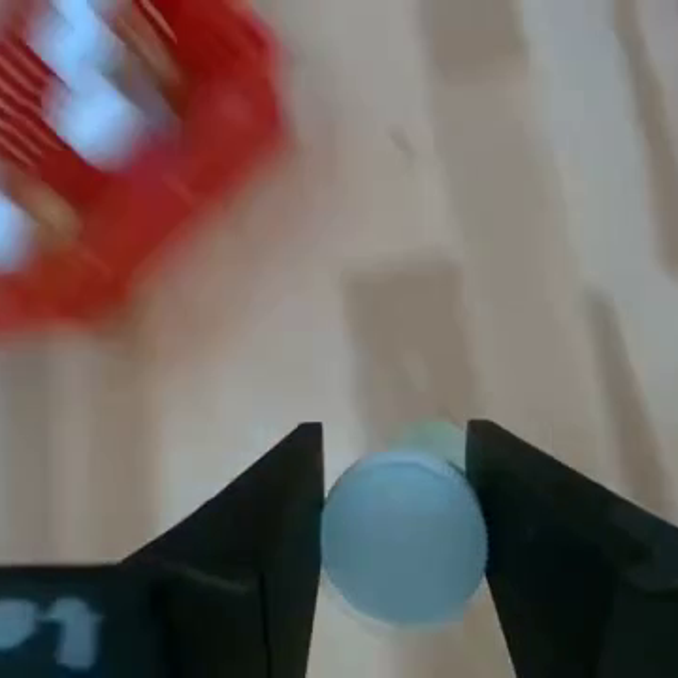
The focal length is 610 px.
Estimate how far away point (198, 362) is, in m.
0.249
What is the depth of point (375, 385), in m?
0.235
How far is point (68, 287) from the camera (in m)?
0.230
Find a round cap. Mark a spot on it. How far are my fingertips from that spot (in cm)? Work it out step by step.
Where the fingertips would meet: pixel (404, 453), depth ≈ 11.0 cm
Round cap: pixel (400, 564), depth ≈ 9.0 cm
Forward = object depth - fingertip depth = 9.0 - 11.0 = -2.0 cm
Right of the fingertips ≈ -0.2 cm
Down from the fingertips ≈ 1.3 cm
Straight-line distance = √(forward² + right² + down²) = √((-2.0)² + (-0.2)² + 1.3²) = 2.4 cm
